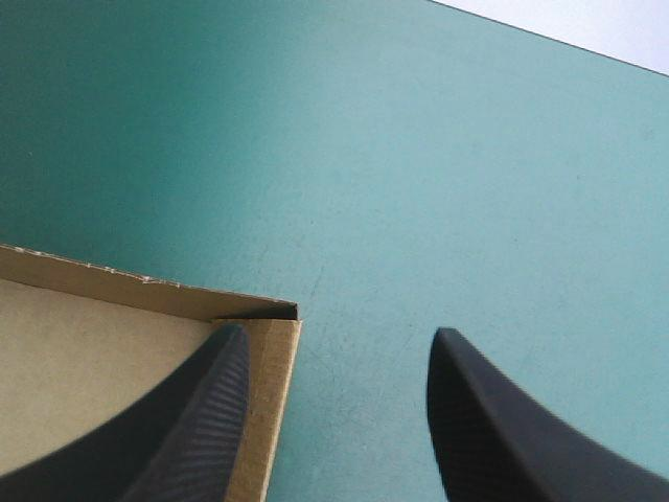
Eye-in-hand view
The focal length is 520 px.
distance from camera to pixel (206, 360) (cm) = 9.8
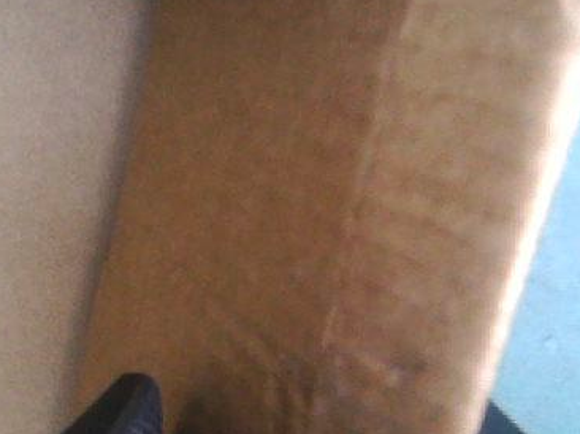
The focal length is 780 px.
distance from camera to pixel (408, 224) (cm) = 8.4
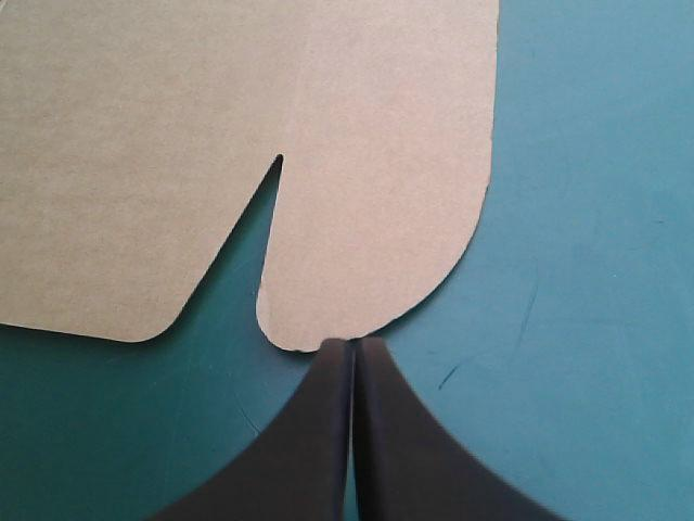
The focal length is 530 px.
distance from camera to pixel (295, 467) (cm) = 7.1
